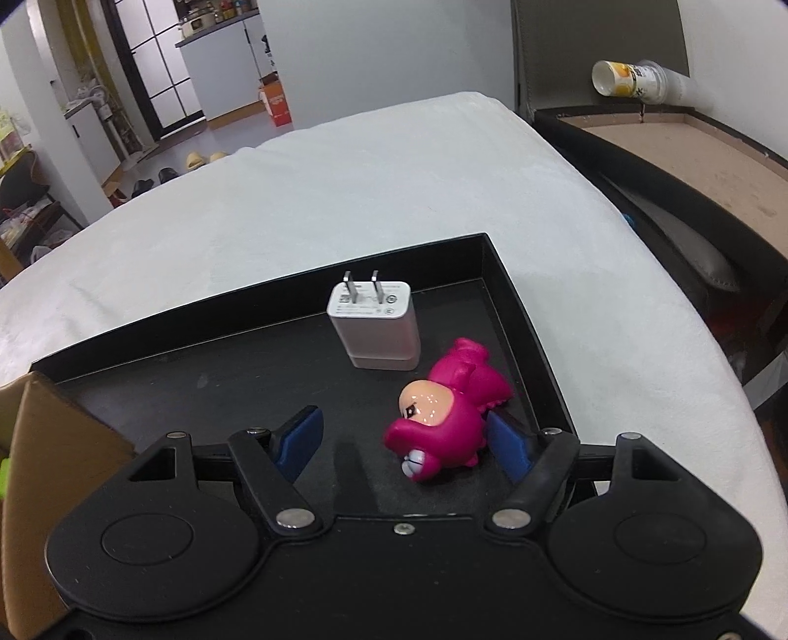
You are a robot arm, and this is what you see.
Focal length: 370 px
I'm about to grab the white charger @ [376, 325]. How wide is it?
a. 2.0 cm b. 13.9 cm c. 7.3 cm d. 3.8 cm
d.
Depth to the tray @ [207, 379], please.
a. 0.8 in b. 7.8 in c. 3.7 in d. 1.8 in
b.
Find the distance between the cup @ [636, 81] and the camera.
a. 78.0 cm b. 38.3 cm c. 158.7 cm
b.
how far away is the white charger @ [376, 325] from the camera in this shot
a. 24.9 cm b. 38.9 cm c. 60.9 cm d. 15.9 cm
d.
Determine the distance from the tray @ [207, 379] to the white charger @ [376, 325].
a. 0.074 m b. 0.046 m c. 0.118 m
c.
